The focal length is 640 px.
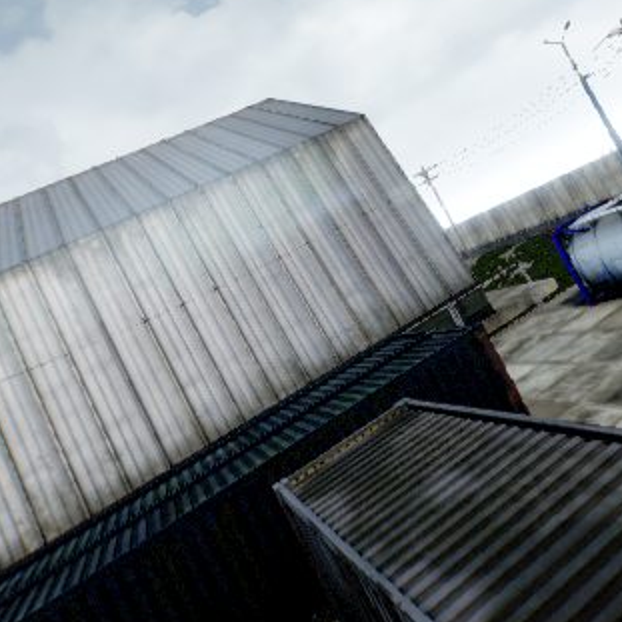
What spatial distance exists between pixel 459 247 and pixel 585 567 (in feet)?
200

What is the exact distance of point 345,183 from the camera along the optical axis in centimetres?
2877

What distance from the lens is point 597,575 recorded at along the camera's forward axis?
15.0ft

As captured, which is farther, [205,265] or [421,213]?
[421,213]

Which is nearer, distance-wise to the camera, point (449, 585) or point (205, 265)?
point (449, 585)

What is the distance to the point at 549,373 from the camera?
60.5 ft

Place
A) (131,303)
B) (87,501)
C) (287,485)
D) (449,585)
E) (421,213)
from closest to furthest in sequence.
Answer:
(449,585) < (287,485) < (87,501) < (131,303) < (421,213)

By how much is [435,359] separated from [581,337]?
859 cm

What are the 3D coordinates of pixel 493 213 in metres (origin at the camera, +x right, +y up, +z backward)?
(16.29, 8.86, -54.99)

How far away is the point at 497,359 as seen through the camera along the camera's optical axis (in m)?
13.9

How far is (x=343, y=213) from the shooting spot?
28356 mm

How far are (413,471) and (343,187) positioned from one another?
2179 centimetres

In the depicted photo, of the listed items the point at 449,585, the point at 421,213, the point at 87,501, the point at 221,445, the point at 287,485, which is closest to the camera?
the point at 449,585

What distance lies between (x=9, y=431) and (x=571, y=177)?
3739cm

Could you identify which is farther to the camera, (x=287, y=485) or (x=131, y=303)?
(x=131, y=303)

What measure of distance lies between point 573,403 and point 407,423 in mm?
6979

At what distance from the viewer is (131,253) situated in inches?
1056

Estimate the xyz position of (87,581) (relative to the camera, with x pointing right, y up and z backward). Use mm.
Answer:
(-3569, -4237, -11931)

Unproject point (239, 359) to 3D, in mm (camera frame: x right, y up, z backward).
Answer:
(-2676, -1625, -26180)

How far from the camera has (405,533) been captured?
691 cm

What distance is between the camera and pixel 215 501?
12.5m

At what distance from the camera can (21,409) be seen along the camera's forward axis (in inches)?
980

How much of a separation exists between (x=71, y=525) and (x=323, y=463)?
16221mm
